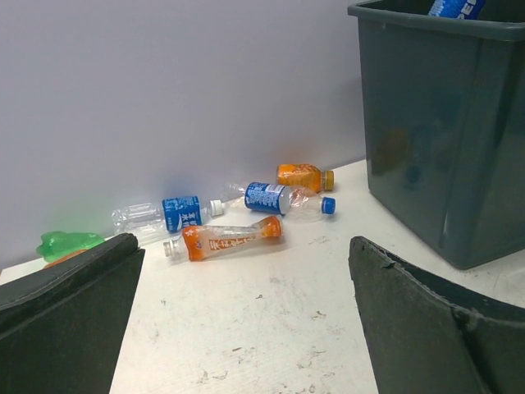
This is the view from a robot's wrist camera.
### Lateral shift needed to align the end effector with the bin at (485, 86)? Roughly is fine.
Right by 24 cm.

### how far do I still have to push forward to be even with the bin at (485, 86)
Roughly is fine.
24 cm.

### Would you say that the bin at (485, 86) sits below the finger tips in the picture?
No.

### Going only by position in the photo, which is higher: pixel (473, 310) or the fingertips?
The fingertips.

